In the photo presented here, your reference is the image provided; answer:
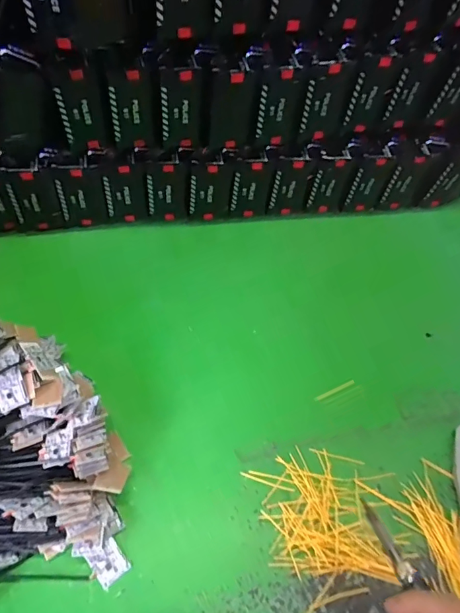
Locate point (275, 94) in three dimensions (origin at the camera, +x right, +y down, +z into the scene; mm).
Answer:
(51, -238, 512)

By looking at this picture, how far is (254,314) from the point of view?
0.566 meters

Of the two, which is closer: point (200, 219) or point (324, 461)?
point (324, 461)

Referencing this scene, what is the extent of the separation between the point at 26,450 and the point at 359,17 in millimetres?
533

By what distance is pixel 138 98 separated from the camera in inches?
19.41

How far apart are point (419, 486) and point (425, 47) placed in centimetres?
47.3

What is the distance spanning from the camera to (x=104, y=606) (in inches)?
13.97

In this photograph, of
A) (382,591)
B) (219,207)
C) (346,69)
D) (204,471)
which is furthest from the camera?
(219,207)

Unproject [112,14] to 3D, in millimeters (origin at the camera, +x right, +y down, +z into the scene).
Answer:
(-105, -261, 409)

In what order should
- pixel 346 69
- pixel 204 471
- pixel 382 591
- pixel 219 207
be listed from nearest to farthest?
1. pixel 382 591
2. pixel 204 471
3. pixel 346 69
4. pixel 219 207

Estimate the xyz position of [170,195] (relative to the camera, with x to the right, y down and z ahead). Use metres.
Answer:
(-0.079, -0.148, 0.607)

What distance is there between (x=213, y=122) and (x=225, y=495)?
400 millimetres

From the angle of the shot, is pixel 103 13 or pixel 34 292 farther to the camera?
pixel 34 292

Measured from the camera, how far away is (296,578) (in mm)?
374

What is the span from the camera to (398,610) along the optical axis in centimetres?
29.6

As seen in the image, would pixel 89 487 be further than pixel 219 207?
No

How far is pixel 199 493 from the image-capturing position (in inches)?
16.39

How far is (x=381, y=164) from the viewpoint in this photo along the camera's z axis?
62.1 centimetres

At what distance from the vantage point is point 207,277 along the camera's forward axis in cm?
64.4

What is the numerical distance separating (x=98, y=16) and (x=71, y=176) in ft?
0.631

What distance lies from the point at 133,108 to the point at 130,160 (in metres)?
0.073

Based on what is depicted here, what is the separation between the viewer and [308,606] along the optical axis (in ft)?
1.196

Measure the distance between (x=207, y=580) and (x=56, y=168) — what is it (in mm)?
466
